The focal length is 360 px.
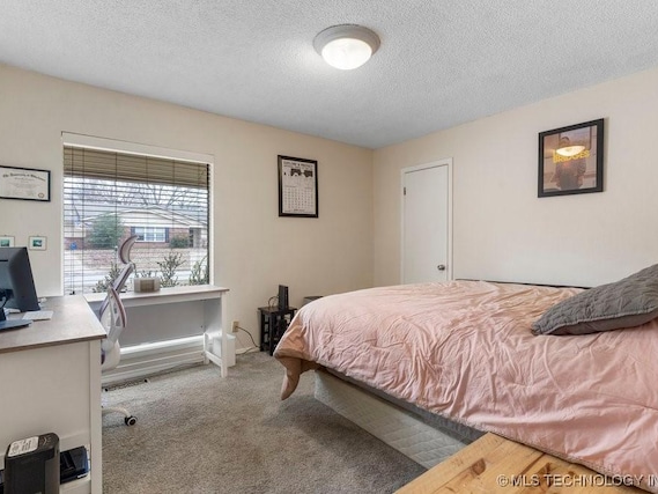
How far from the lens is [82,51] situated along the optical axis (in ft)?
7.68

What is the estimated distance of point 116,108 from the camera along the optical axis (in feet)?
9.73

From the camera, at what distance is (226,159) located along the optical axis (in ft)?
11.6

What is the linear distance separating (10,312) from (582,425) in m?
2.65

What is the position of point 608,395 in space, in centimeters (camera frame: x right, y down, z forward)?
(84, 44, 105)

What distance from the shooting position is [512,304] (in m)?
2.08

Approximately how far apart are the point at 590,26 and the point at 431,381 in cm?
214

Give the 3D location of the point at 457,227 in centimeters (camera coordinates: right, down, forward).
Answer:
(136, -21, 373)

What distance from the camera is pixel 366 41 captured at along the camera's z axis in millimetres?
2089

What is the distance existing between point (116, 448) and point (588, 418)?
2.20 metres

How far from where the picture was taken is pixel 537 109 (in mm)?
3075

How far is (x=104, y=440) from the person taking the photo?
6.64ft

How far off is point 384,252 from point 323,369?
2.51 m

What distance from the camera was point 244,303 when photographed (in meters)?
3.67

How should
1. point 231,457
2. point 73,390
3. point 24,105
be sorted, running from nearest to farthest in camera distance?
point 73,390
point 231,457
point 24,105

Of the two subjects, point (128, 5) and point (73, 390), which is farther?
point (128, 5)

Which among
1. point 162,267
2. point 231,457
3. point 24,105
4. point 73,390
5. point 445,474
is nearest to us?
point 445,474

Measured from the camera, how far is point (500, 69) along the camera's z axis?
8.20ft

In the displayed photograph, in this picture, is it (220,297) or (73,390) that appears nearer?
(73,390)

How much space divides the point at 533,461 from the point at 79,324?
194 centimetres

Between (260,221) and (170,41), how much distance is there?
6.12 ft

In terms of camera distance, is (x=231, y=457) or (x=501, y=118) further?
(x=501, y=118)

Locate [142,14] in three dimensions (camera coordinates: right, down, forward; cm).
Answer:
(-101, -126, 195)
